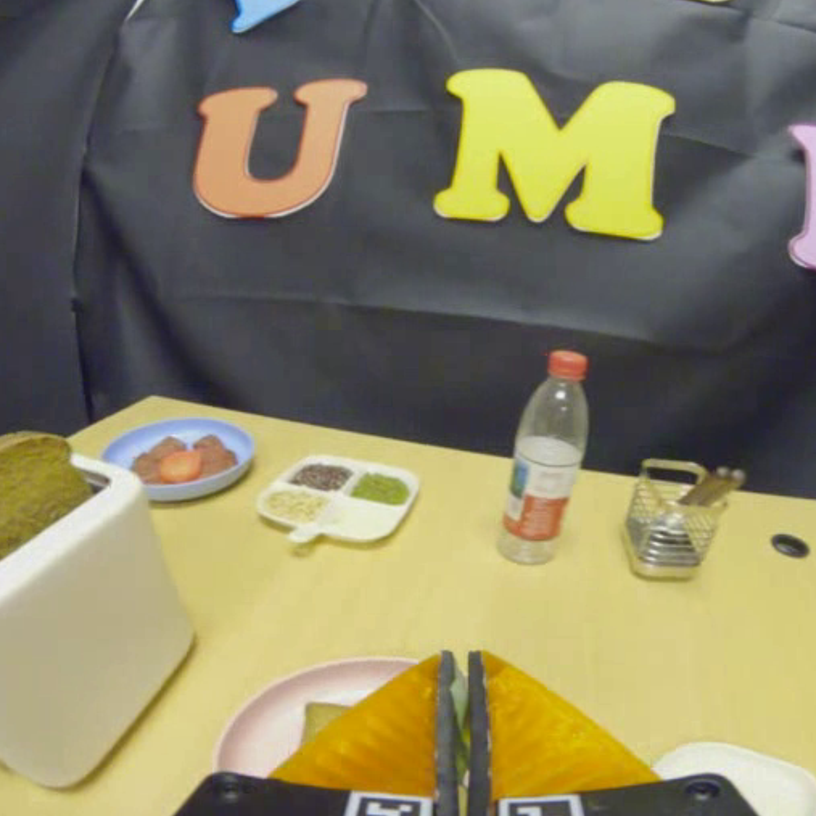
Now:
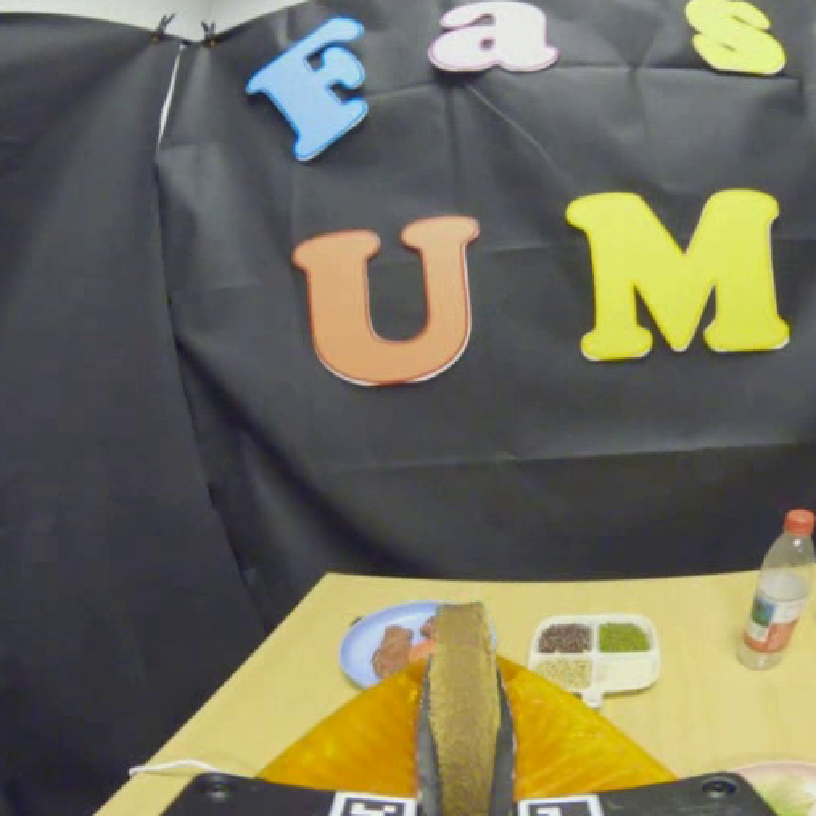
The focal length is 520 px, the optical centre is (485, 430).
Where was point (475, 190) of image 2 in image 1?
[375, 61]
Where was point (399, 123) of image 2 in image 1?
[329, 6]
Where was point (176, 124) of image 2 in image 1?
[148, 4]
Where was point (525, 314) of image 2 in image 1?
[389, 169]
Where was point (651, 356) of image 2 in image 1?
[504, 222]
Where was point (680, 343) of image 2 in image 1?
[537, 214]
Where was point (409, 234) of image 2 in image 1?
[303, 91]
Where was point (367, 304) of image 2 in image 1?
[248, 147]
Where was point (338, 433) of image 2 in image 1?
[195, 260]
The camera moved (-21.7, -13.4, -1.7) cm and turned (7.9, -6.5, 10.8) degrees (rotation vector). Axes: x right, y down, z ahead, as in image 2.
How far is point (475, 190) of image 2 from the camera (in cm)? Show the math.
Match in image 1: (375, 61)
Lens distortion: too large to triangulate
Depth ~ 76.9 cm
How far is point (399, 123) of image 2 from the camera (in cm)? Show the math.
Match in image 1: (329, 6)
Lens distortion: too large to triangulate
Depth ~ 74.4 cm
